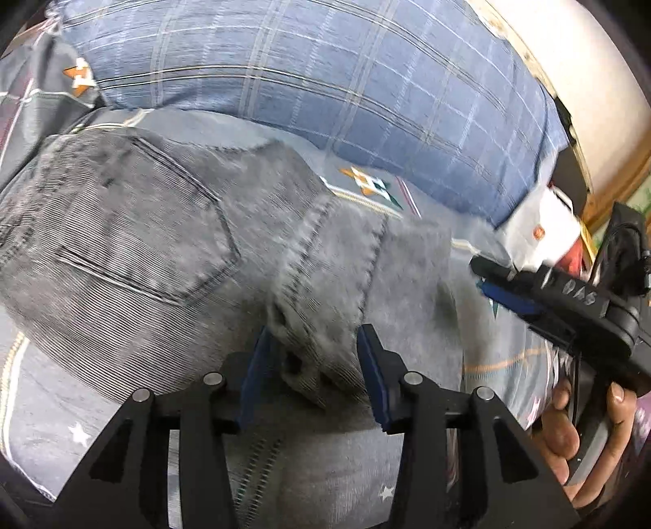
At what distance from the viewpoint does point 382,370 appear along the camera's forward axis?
82 millimetres

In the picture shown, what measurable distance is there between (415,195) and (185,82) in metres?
0.43

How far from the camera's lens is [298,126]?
0.34 meters

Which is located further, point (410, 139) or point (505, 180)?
point (505, 180)

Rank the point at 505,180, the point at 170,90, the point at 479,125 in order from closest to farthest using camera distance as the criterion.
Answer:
the point at 170,90 → the point at 479,125 → the point at 505,180

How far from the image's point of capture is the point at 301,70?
0.28 meters

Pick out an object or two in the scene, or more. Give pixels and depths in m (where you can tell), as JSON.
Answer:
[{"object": "grey star-patterned bedsheet", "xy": [411, 191], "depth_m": 0.424}, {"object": "grey corduroy pants", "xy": [134, 244]}]

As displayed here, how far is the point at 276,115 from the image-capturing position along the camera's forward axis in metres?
0.32

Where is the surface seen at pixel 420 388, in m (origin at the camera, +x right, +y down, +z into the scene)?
(0.034, 0.039, 0.069)

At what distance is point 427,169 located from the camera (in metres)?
0.41

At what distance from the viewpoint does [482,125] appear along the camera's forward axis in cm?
35.7

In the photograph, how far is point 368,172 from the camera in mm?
384

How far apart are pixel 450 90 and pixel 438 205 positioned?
23.6cm

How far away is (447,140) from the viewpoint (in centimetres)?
37.4

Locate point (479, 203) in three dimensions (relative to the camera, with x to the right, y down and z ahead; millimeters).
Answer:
(389, -147, 481)

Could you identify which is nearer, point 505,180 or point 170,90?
point 170,90

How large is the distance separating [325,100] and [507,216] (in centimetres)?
56.5

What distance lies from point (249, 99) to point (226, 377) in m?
0.36
